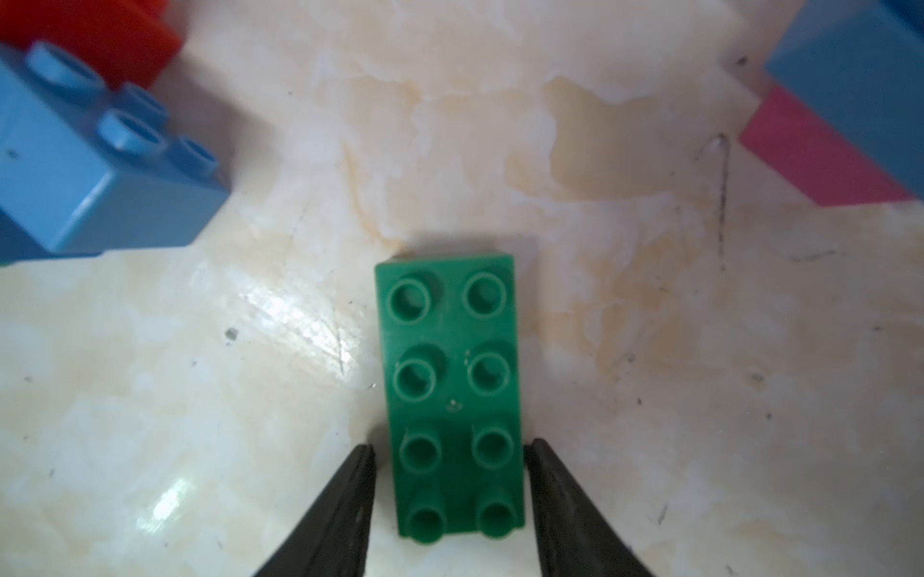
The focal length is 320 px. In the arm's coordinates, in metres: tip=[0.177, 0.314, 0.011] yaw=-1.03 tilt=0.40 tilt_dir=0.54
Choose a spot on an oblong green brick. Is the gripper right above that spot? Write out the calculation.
Oblong green brick: pixel (453, 394)
Going straight down, the gripper lands at: (453, 464)
Offset right in the image: about -0.001 m
Offset up in the image: about 0.026 m
Image right, in the arm's axes = (cos(yaw), sin(yaw)) = (cos(-1.03), sin(-1.03)) = (0.515, -0.857)
Image up, in the arm's axes = (-sin(yaw), cos(yaw)) = (0.857, 0.515)
Move = offset right * image right + offset up * image up = -0.001 * (0.515, -0.857) + 0.026 * (0.857, 0.515) = (0.022, 0.014) m
Goal = tip + move = (0.177, 0.314) + (0.022, 0.014) = (0.199, 0.328) m
Length of the move = sqrt(0.022^2 + 0.014^2) = 0.026 m
Lined up (within 0.02 m)? 0.026 >= 0.02, so no
